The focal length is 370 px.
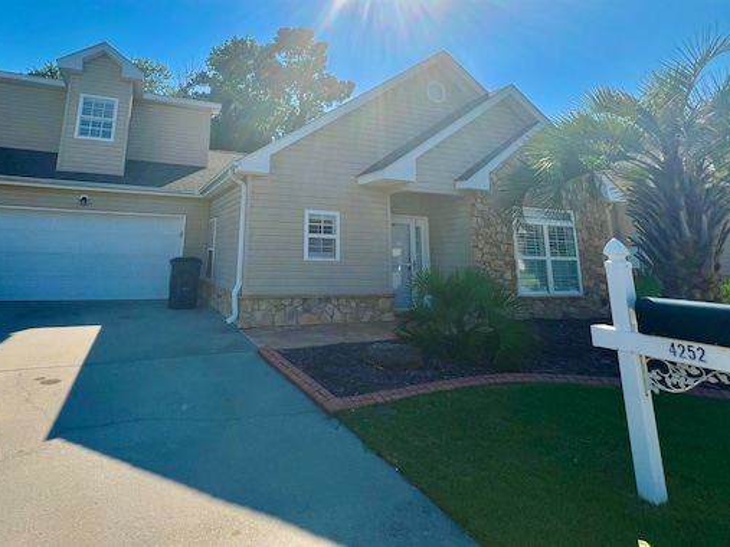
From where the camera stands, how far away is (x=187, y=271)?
9.65 m

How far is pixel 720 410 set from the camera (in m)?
4.46

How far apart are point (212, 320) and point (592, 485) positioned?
292 inches

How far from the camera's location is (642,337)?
2.67 meters

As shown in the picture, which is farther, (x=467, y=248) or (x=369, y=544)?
(x=467, y=248)

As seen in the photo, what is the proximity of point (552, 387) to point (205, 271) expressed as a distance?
10034mm

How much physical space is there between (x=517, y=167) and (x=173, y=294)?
30.8ft

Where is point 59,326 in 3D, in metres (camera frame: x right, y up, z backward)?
(-6.33, -1.09, -7.22)

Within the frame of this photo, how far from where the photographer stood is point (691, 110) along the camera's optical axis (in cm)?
610

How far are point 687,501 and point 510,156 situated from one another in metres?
8.32

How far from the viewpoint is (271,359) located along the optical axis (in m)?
5.50

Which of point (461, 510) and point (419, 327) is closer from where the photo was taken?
point (461, 510)

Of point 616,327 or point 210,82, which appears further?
point 210,82

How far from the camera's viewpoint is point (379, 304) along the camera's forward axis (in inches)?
363

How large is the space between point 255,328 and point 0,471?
16.8ft

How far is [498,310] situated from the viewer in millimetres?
5952

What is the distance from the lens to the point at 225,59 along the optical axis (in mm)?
26759

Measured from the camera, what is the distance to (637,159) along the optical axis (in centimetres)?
646

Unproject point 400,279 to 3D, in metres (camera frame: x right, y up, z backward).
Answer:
(0.94, -0.18, -10.39)

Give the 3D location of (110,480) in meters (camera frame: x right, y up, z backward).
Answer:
(-1.85, -1.50, -2.55)

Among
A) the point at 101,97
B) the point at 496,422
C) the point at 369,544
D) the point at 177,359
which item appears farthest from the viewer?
the point at 101,97

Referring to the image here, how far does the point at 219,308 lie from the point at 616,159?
8.71 metres

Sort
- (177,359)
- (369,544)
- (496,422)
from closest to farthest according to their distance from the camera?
(369,544) < (496,422) < (177,359)
